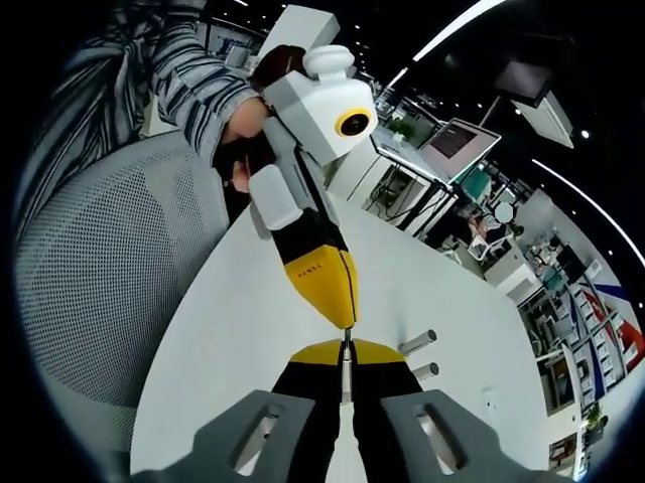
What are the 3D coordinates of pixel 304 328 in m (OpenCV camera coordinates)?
(-0.040, 0.105, 0.258)

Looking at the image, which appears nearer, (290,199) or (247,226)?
(290,199)

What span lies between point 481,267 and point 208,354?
3922mm

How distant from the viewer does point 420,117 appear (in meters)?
3.775

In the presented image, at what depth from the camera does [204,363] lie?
165mm

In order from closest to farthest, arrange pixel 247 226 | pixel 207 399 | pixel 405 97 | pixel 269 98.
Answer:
1. pixel 269 98
2. pixel 207 399
3. pixel 247 226
4. pixel 405 97

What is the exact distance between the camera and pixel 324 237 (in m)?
0.107

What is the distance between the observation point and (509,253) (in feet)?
8.316

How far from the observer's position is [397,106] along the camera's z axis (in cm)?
376.3

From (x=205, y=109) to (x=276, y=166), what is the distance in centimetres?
10.0

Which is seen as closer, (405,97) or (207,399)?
(207,399)

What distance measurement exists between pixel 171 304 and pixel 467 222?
8.153 ft

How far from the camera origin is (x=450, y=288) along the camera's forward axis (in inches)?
20.10

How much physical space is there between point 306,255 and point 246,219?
276mm

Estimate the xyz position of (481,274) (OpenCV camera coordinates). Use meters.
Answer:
(2.353, 0.450, 2.867)

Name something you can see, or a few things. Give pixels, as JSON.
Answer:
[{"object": "thin cotter pin", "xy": [347, 355]}]

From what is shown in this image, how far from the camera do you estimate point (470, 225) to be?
79.27 inches

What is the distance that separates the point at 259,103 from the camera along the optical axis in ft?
0.388
